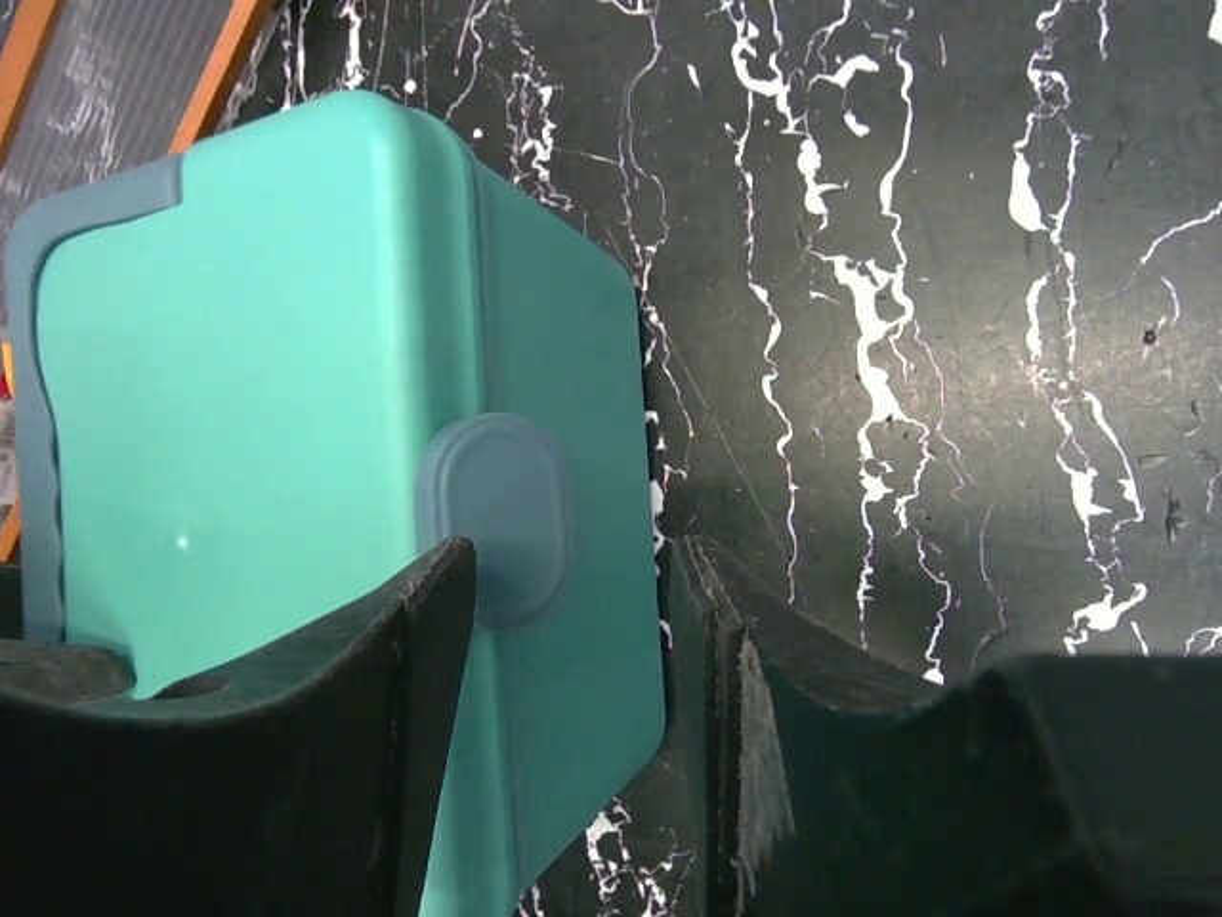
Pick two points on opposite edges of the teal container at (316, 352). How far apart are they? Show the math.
True size ≈ 19.5 cm
Opposite edges: (26, 528), (645, 490)
Apparent size = √((645 − 26)² + (528 − 490)²) = 620 px
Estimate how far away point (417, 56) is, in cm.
35.3
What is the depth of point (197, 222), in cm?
18.8
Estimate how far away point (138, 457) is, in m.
0.20
